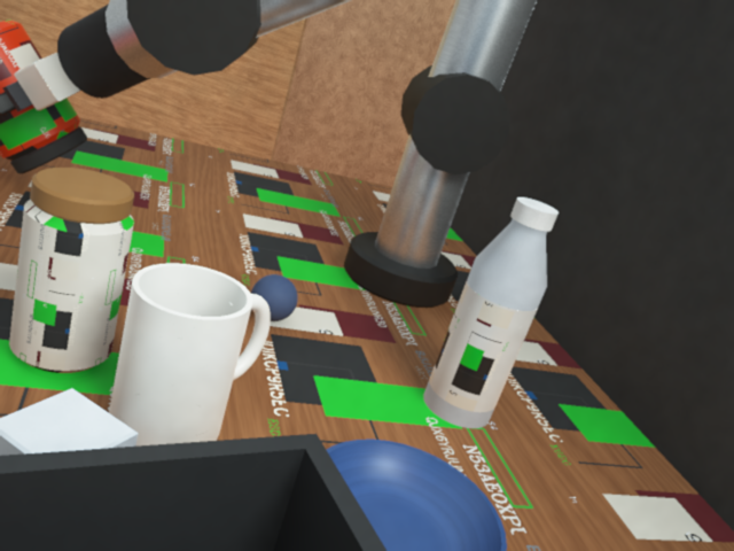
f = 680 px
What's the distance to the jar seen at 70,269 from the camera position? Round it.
I'd say 40 centimetres.
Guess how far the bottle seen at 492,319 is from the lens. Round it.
Around 48 centimetres.
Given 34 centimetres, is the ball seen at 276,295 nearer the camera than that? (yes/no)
no
